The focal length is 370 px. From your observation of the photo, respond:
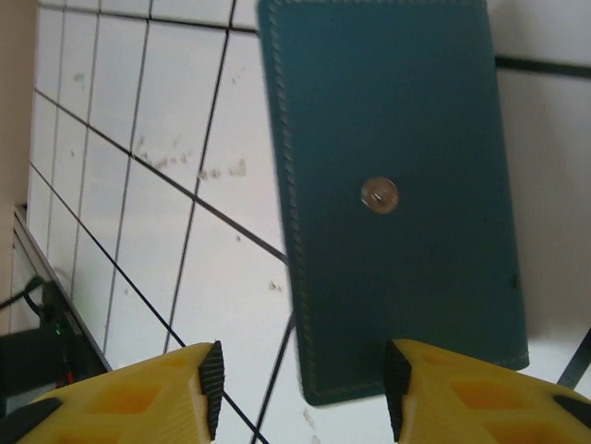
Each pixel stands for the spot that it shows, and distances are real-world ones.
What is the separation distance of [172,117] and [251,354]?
163 mm

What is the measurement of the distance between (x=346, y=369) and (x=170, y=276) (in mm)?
193

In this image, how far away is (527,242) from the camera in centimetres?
11.0

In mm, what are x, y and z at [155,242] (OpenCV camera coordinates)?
(-104, 13, 271)

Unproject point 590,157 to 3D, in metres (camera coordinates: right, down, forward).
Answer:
(0.081, -0.019, 0.100)

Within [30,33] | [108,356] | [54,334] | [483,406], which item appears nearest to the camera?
[483,406]

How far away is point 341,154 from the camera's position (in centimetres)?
9.3

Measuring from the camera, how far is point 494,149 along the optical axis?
9.9cm

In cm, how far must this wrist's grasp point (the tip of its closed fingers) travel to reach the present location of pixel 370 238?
3.6

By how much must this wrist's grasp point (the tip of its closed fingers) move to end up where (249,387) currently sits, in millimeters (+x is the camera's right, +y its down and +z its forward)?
(-28, 56, 111)

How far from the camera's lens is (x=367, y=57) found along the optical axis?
3.65 inches

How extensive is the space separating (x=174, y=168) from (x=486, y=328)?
0.688ft

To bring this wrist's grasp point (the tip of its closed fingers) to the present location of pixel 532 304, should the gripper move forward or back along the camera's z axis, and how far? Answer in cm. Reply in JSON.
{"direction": "forward", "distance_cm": 1.8}

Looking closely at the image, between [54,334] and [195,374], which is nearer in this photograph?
[195,374]

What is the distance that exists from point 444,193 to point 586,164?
42mm

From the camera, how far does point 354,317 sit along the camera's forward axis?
3.73 inches

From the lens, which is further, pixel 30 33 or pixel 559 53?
pixel 30 33

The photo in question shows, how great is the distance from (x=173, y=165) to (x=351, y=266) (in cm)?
19.0

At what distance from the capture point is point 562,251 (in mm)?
105

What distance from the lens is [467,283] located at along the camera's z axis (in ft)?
0.325

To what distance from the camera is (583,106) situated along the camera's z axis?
0.100 meters

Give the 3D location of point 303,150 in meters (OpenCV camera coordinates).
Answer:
(0.002, -0.019, 0.092)

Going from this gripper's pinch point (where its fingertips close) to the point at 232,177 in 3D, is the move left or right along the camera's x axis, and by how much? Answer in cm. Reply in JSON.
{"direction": "left", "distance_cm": 3.7}

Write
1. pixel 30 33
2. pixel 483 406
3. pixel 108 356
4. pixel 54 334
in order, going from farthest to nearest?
pixel 30 33, pixel 54 334, pixel 108 356, pixel 483 406

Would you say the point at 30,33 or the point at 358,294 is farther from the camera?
the point at 30,33

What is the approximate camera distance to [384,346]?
0.314 feet

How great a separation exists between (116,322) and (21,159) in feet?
1.277
